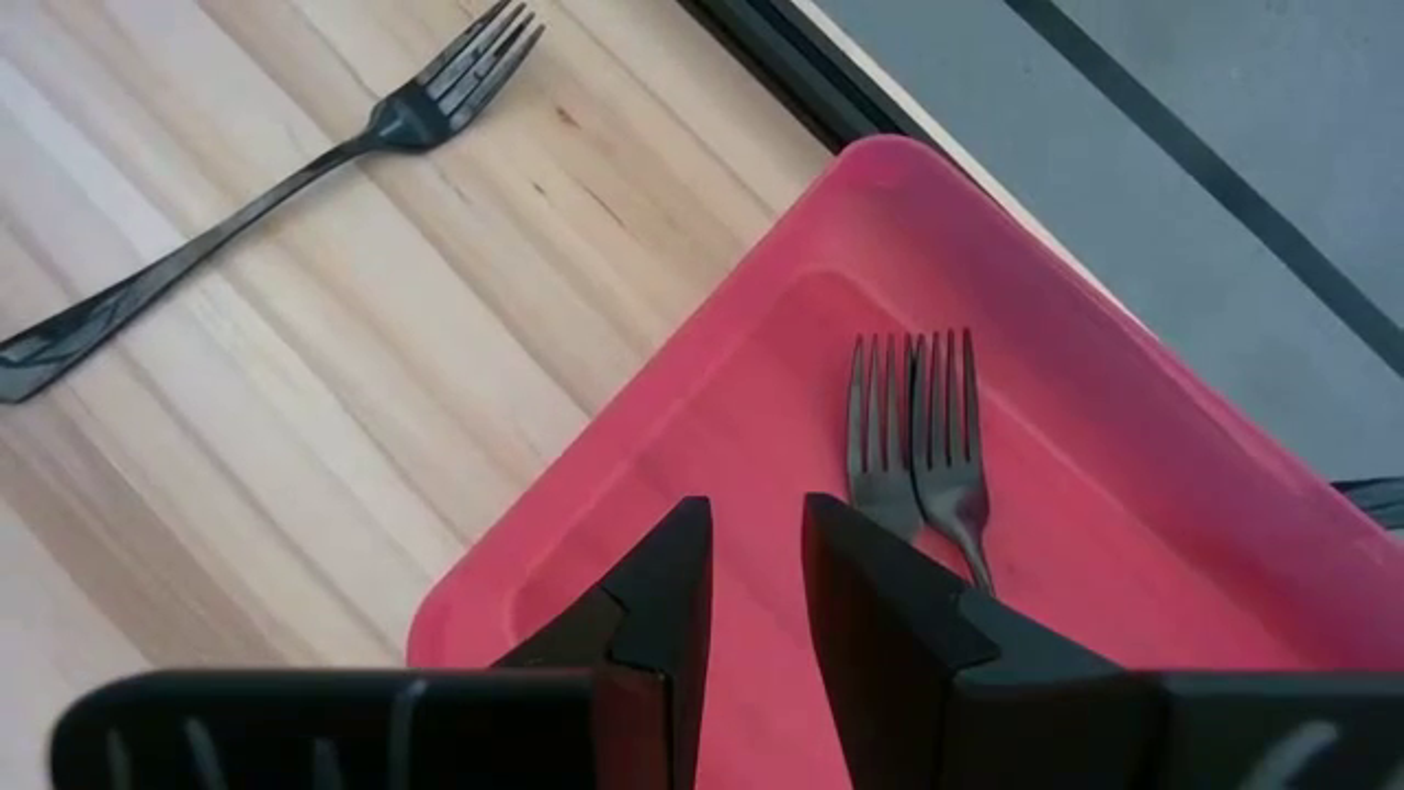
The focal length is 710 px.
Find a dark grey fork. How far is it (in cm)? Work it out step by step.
Position in the image: (948, 459)
Opposite edges: (935, 335), (956, 544)
Size in the image = sqrt((956 - 935)^2 + (544 - 335)^2) = 210 px
Physical size ≈ 6.9 cm
Depth = focal length * physical size / size in the image = 710 * 6.9 / 210 = 23.3 cm
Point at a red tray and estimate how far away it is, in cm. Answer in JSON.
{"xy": [1176, 547], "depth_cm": 23.9}
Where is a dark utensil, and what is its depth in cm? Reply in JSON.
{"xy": [880, 475], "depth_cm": 23.3}
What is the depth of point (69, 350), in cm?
21.9
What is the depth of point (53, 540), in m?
0.208
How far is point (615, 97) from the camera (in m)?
0.257
